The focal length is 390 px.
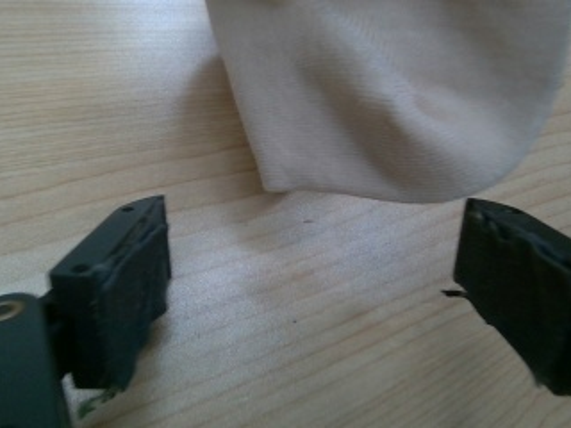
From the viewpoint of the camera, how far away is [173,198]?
115mm

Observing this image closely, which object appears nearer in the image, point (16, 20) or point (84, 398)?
point (84, 398)

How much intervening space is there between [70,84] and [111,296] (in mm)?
95

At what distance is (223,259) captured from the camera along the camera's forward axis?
110 mm

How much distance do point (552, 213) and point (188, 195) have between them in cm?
13.8

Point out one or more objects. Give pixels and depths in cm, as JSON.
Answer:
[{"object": "sock", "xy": [397, 97], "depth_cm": 9.0}]

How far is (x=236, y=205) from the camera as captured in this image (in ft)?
0.391

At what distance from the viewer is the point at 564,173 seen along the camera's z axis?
166 millimetres

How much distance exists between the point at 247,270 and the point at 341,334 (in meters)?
0.032

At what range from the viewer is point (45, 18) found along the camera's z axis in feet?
0.448

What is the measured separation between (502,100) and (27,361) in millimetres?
101

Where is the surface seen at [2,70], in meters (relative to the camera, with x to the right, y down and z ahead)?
(-0.091, -0.046, 0.121)

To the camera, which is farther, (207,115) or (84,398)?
(207,115)

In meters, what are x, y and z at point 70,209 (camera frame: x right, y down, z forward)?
(-0.060, -0.001, 0.105)

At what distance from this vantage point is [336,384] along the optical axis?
0.331 feet

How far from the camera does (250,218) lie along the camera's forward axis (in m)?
0.118

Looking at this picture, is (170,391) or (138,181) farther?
(138,181)

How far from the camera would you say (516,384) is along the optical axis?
0.114 metres
